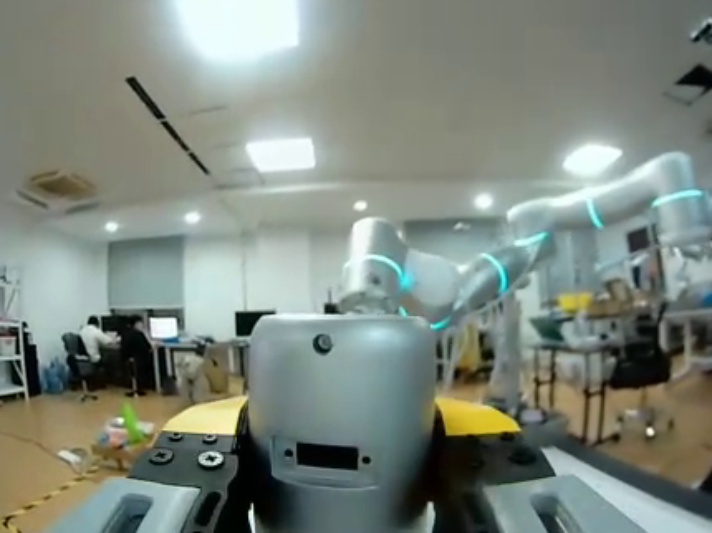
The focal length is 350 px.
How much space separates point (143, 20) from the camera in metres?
1.309

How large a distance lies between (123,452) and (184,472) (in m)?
2.556

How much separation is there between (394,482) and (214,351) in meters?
4.354

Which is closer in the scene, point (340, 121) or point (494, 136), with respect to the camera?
point (340, 121)

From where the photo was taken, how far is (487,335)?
4.461 metres

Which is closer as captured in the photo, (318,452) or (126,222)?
(318,452)

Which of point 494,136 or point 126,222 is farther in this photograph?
point 126,222

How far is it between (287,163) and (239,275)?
7.040ft

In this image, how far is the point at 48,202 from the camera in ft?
10.515

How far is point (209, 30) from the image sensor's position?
1.436 m

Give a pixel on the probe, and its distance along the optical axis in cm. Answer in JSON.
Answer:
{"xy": [341, 456], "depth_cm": 7.1}

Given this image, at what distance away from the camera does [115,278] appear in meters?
4.519

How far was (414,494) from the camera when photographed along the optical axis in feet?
0.244

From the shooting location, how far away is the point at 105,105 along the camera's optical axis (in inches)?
75.28

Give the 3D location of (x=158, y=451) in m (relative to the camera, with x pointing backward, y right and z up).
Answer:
(-0.066, -0.047, -0.045)

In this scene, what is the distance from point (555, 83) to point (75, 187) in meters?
4.962

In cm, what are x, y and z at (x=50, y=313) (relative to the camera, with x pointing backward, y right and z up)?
(-348.5, -424.4, -72.8)

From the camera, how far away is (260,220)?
479.7cm
